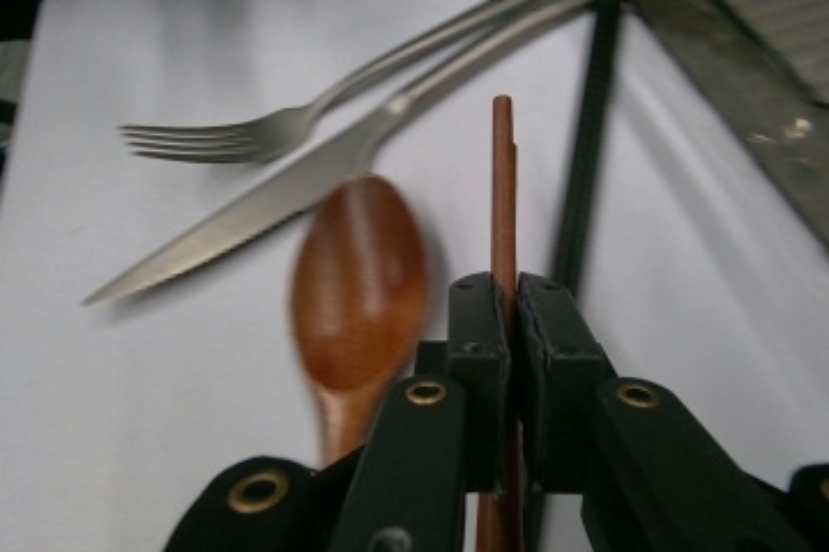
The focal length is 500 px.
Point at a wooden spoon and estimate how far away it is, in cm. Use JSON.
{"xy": [360, 270], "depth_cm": 13.8}
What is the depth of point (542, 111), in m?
0.18
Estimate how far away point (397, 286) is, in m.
0.14
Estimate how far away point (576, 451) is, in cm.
7.2
